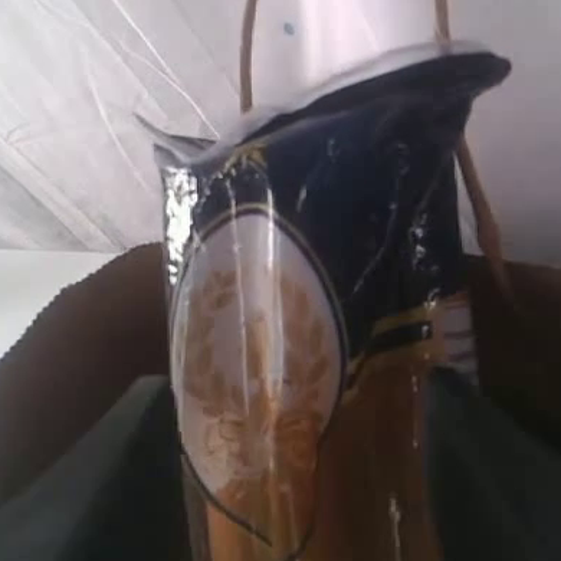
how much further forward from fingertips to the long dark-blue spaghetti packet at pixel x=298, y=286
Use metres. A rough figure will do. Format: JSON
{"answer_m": 0.03}
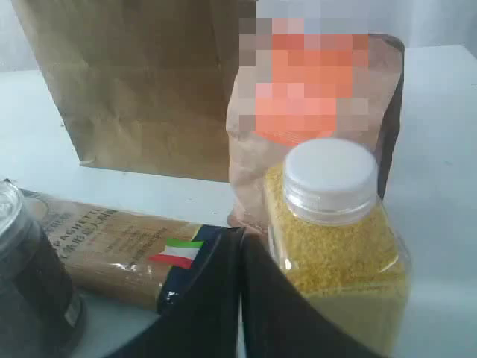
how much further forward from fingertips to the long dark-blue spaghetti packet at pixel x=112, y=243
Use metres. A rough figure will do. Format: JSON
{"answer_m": 0.20}
